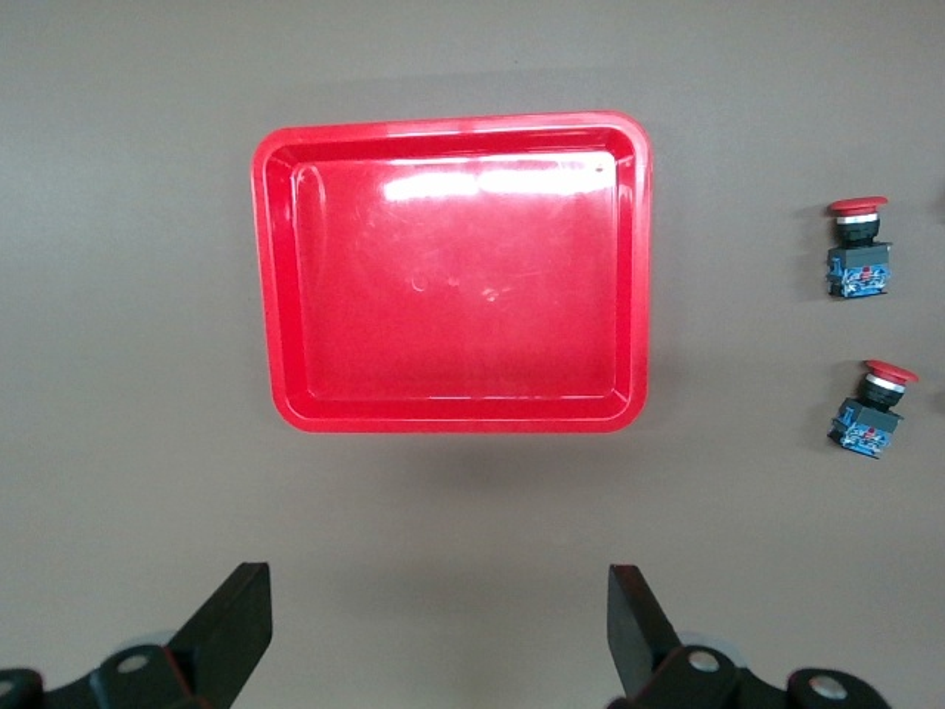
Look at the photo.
Report the distance the red tray seen at (451,275) lies ahead of the fingertips along the gripper's heading.
a. 360 mm
b. 1732 mm
c. 1025 mm
d. 607 mm
a
Verify: TCP axis passes within 50 mm of the red tray seen at (451,275).
a. Yes
b. No
b
